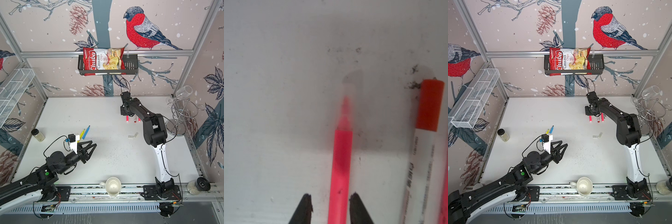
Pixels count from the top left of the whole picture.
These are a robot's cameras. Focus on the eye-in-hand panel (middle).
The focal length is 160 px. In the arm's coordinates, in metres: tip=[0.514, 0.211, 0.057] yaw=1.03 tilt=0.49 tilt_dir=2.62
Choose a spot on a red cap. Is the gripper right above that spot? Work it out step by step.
Red cap: pixel (428, 106)
Where the gripper would land: (330, 178)
Error right in the image ≈ 0.079 m
Error up in the image ≈ 0.055 m
Image right, in the arm's axes = (cos(yaw), sin(yaw)) = (cos(1.03), sin(1.03)) = (0.515, 0.857)
Image up, in the arm's axes = (-sin(yaw), cos(yaw)) = (-0.857, 0.515)
Move = error right · image right + error up · image up = 0.079 · (0.515, 0.857) + 0.055 · (-0.857, 0.515) = (-0.006, 0.096) m
Target = tip + move = (0.514, 0.211) + (-0.006, 0.096) = (0.508, 0.307) m
Distance to move = √((-0.006)² + 0.096²) = 0.096 m
Lined up (within 0.02 m)? 0.096 ≥ 0.02, so no
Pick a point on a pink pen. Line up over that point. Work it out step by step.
Pink pen: pixel (339, 168)
Where the gripper would land: (330, 178)
Error right in the image ≈ 0.007 m
Error up in the image ≈ 0.009 m
Image right, in the arm's axes = (cos(yaw), sin(yaw)) = (cos(1.03), sin(1.03)) = (0.515, 0.857)
Image up, in the arm's axes = (-sin(yaw), cos(yaw)) = (-0.857, 0.515)
Move = error right · image right + error up · image up = 0.007 · (0.515, 0.857) + 0.009 · (-0.857, 0.515) = (-0.004, 0.011) m
Target = tip + move = (0.514, 0.211) + (-0.004, 0.011) = (0.510, 0.222) m
Distance to move = √((-0.004)² + 0.011²) = 0.012 m
Lined up already (within 0.02 m)? 0.012 < 0.02, so yes
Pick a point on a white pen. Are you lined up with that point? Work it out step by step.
White pen: pixel (419, 180)
Where the gripper would land: (330, 178)
Error right in the image ≈ 0.070 m
Error up in the image ≈ 0.001 m
Image right, in the arm's axes = (cos(yaw), sin(yaw)) = (cos(1.03), sin(1.03)) = (0.515, 0.857)
Image up, in the arm's axes = (-sin(yaw), cos(yaw)) = (-0.857, 0.515)
Move = error right · image right + error up · image up = 0.070 · (0.515, 0.857) + 0.001 · (-0.857, 0.515) = (0.035, 0.061) m
Target = tip + move = (0.514, 0.211) + (0.035, 0.061) = (0.549, 0.272) m
Distance to move = √(0.035² + 0.061²) = 0.070 m
Lined up (within 0.02 m)? 0.070 ≥ 0.02, so no
